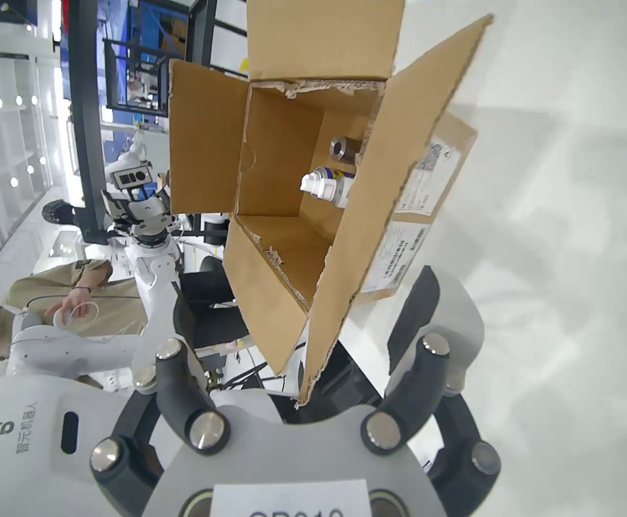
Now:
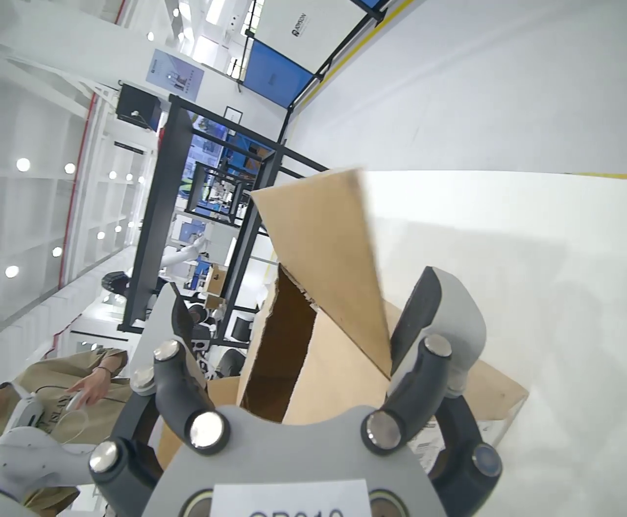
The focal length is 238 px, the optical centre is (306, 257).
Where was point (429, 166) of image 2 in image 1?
hidden
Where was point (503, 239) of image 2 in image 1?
[445, 19]
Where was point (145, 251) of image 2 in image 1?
[86, 145]
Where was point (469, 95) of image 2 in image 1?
out of view
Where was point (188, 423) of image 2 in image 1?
on the gripper
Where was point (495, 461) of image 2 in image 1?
on the gripper
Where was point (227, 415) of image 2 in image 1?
on the gripper
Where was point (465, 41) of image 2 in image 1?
out of view
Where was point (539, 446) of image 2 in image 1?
[473, 160]
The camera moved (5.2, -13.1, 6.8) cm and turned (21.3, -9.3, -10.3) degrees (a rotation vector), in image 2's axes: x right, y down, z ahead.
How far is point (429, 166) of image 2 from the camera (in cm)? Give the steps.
Match in image 1: hidden, so can't triangulate
Estimated depth ≈ 118.5 cm
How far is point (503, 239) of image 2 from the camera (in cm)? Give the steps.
Match in image 1: (445, 19)
Lens distortion: too large to triangulate
Estimated depth ≈ 24.2 cm
